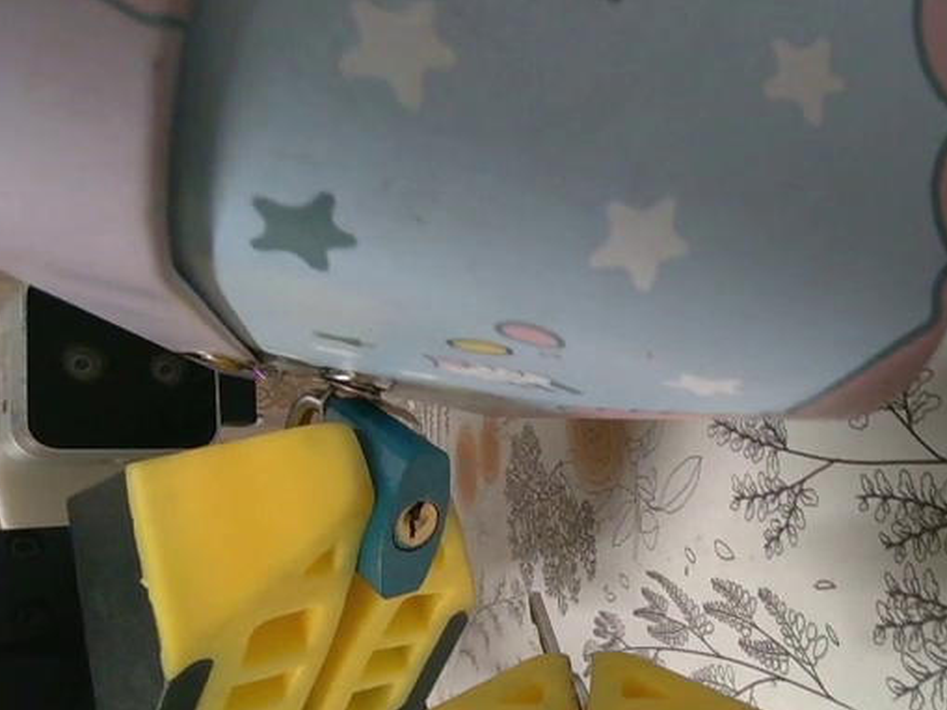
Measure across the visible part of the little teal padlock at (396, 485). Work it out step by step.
Actual span ≈ 2.9 cm
Edges: (380, 409), (418, 585)
Apparent span = √((418 - 380)² + (585 - 409)²) = 180 px
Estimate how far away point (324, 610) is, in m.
0.114
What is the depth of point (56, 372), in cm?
15.9
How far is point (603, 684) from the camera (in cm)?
8.1
